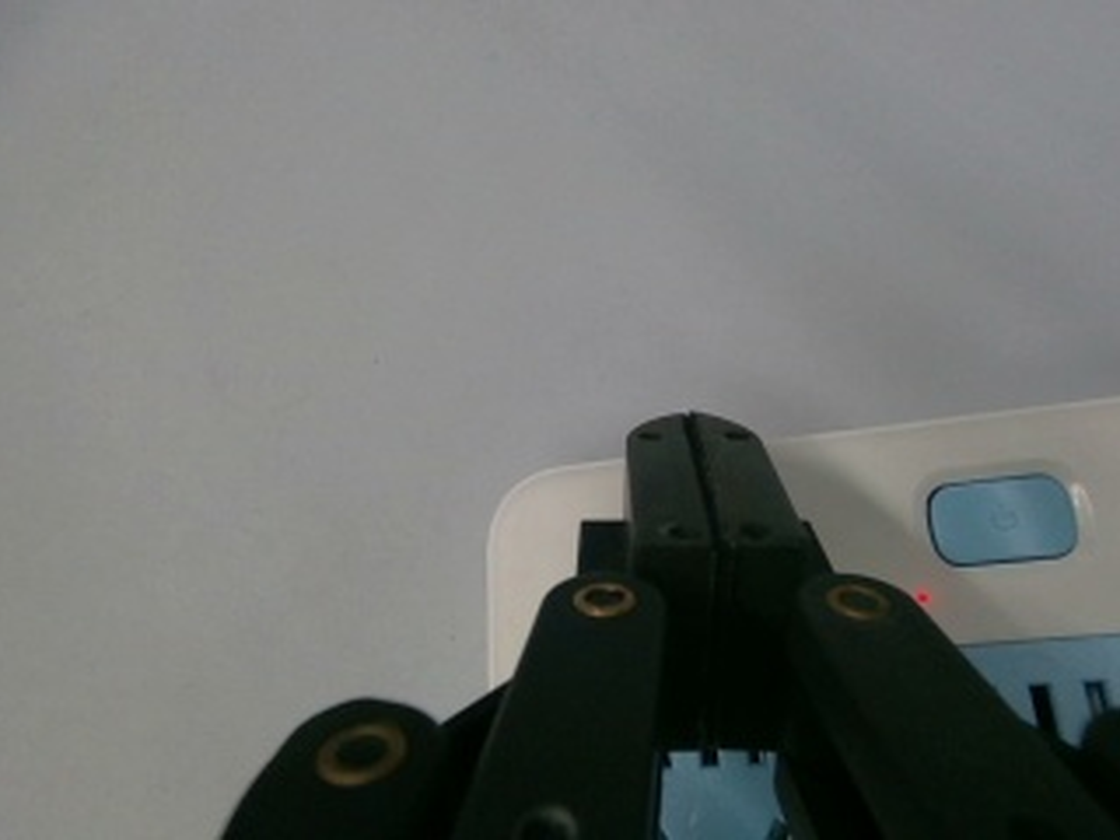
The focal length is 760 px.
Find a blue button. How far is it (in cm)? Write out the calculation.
Location: (1002, 519)
Edges: (933, 526), (1073, 514)
Span in the image = sqrt((1073 - 933)^2 + (526 - 514)^2) = 141 px
Physical span ≈ 1.7 cm
Distance = focal length * physical span / span in the image = 760 * 1.7 / 141 = 9.2 cm
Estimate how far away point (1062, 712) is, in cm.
9.0
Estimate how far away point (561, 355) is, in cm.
15.5
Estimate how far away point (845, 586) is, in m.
0.072
